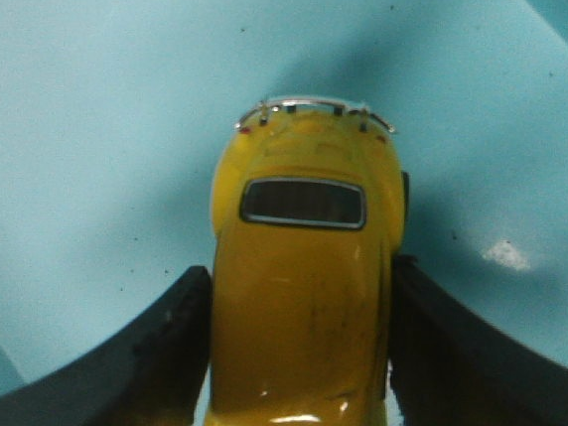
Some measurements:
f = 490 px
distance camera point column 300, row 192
4.2in
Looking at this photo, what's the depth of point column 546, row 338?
5.9in
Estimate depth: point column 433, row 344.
3.4in
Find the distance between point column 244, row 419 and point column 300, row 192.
1.9in
